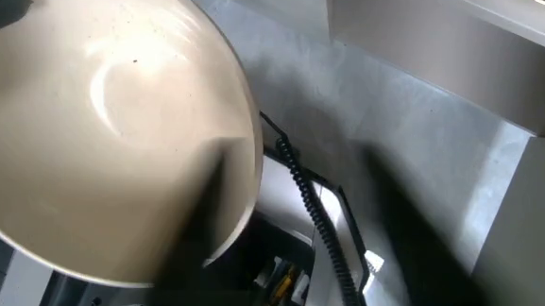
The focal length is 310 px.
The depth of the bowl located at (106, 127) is 13.6 cm.
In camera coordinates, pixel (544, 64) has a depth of 46.8 cm.
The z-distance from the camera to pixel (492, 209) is 63.2 cm.
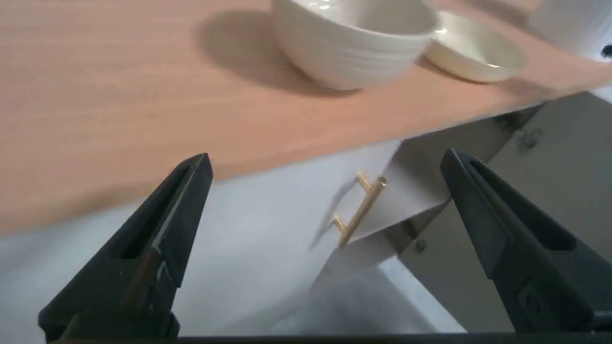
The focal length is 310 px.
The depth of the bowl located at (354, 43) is 21.0 cm.
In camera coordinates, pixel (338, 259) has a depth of 87.7 cm.
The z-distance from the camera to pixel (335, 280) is 83.9 cm.
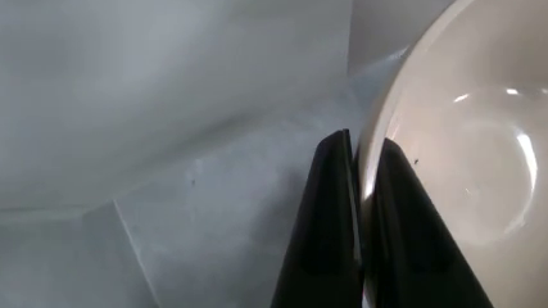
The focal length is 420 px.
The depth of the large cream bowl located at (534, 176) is 15.3 cm.
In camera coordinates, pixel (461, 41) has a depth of 12.7 cm.
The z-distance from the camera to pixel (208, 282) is 70.2 cm.
